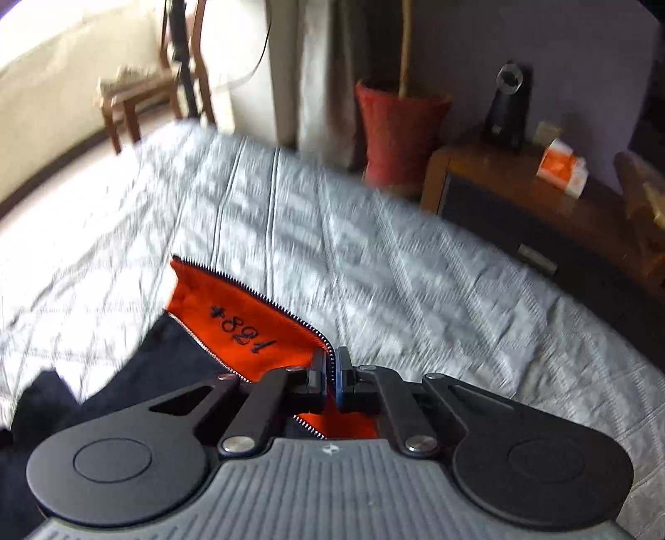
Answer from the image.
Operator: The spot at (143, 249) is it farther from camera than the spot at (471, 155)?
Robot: No.
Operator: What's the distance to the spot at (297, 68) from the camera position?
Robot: Estimated at 88.0 centimeters.
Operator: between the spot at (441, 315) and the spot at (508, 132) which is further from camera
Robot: That would be the spot at (508, 132).
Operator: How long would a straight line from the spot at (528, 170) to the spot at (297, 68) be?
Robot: About 80.7 centimeters.
